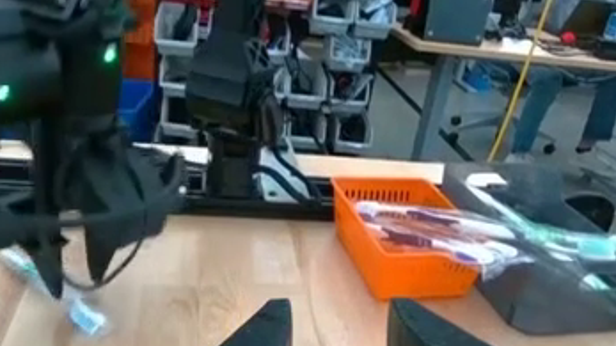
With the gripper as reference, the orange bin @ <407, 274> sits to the right.
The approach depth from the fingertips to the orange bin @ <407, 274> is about 0.350 m.
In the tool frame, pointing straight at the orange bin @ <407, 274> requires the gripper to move down.
